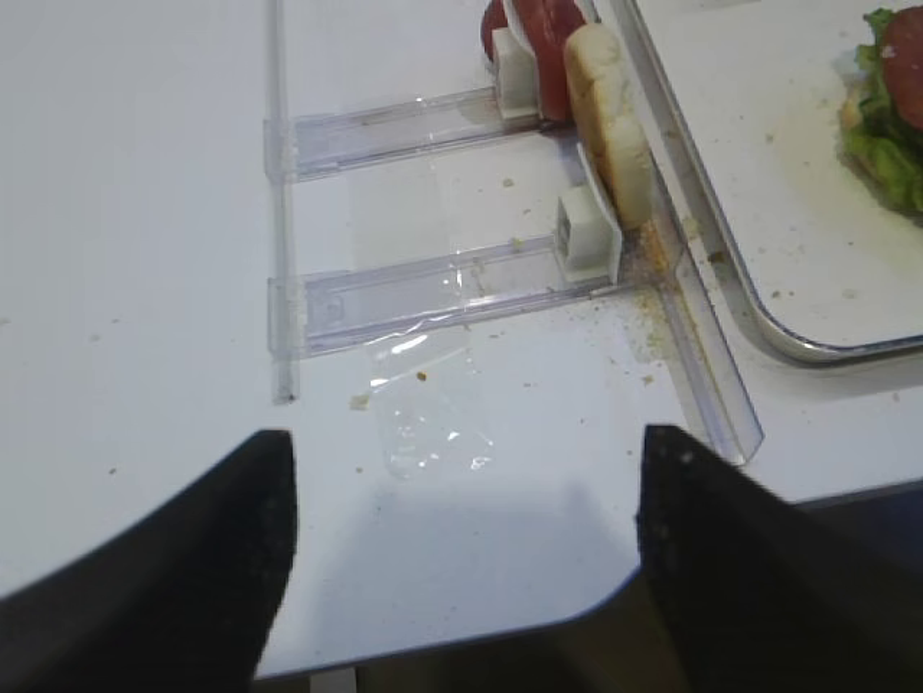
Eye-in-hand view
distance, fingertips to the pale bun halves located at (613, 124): 17.0 cm
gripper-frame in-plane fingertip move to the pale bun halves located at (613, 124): 5.4 cm to the right, 4.1 cm up
